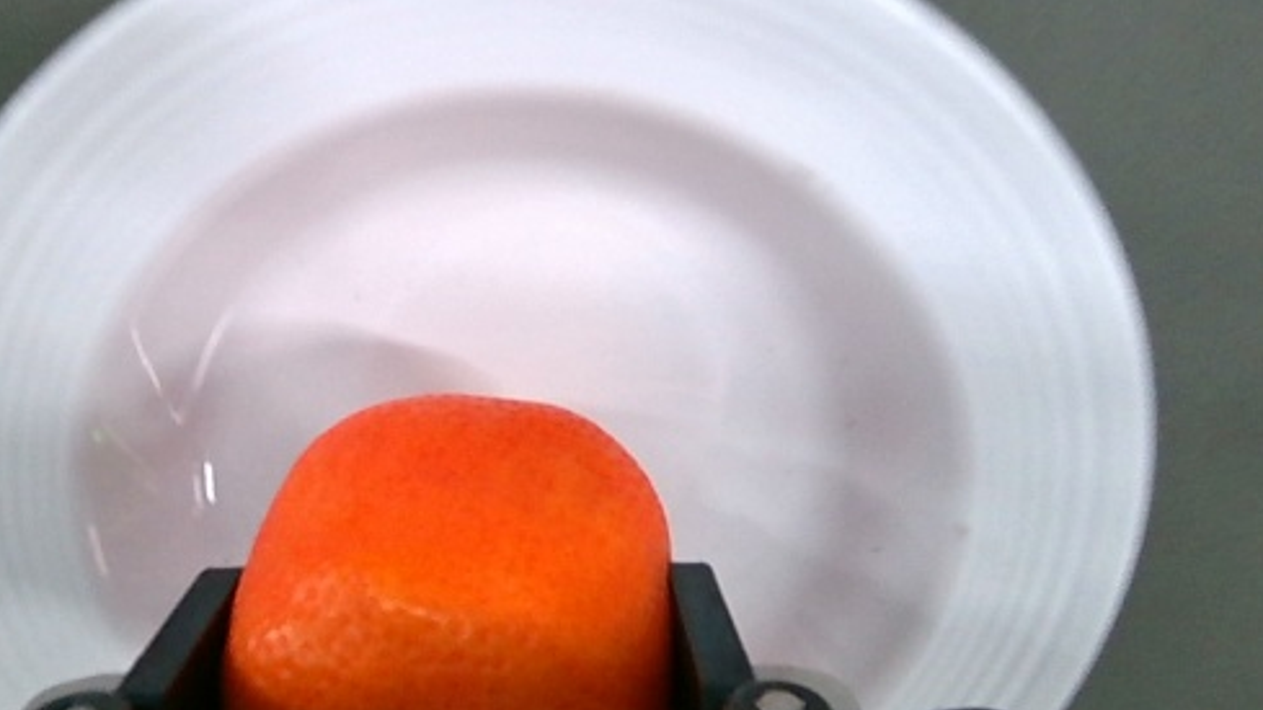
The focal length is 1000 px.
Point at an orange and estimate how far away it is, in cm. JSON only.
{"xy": [448, 677], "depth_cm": 12.4}
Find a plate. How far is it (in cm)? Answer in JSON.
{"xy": [608, 148], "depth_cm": 17.0}
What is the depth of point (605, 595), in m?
0.134
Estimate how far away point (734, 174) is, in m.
0.169
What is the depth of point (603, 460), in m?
0.152
